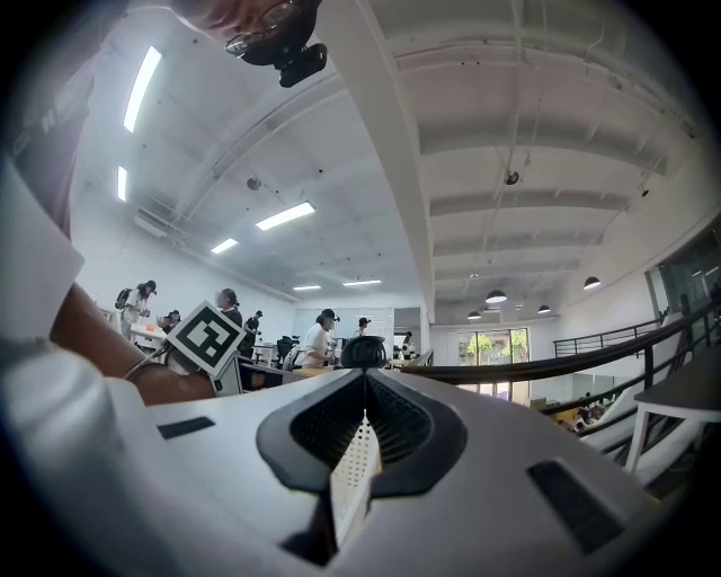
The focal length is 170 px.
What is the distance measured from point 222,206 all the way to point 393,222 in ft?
13.452

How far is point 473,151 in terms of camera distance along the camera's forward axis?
187.8 centimetres

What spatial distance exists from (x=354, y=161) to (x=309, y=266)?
4.385 meters

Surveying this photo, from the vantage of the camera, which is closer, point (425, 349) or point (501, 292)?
point (501, 292)

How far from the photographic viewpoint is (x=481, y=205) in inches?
113.50

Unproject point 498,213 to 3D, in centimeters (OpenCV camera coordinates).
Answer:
(299.1, -161.9, 301.8)

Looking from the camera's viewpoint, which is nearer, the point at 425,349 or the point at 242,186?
the point at 242,186

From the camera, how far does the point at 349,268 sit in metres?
6.190

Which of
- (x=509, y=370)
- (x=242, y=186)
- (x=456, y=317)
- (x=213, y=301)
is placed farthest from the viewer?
(x=456, y=317)

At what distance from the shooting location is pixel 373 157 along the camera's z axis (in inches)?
90.05

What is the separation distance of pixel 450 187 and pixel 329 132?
231.0 cm

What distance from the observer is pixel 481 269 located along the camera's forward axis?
5.144 meters

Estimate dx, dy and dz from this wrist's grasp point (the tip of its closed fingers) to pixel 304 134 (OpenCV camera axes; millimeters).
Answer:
(-841, -2243, 1788)

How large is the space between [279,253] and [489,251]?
6.388m

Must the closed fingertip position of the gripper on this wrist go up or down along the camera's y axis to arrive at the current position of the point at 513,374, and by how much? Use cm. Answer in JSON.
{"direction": "down", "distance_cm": 38.1}

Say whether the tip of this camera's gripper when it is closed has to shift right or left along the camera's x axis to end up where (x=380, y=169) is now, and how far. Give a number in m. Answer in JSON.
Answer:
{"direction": "right", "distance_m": 0.284}

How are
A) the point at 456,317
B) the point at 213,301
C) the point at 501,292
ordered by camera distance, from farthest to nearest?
1. the point at 456,317
2. the point at 213,301
3. the point at 501,292

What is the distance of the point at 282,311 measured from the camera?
20.754ft

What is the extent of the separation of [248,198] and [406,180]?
358.2cm

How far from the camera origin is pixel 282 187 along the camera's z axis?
283.3 centimetres

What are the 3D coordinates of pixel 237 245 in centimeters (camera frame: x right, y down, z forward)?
(-410.0, -134.4, 469.7)

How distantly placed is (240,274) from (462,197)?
6754 mm

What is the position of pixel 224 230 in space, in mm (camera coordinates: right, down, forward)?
(-3998, -1616, 3970)

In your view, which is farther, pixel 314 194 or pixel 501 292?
pixel 501 292

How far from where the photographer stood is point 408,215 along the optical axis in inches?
54.78

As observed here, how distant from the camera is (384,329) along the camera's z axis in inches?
221.81

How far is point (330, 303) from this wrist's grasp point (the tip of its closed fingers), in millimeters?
6494
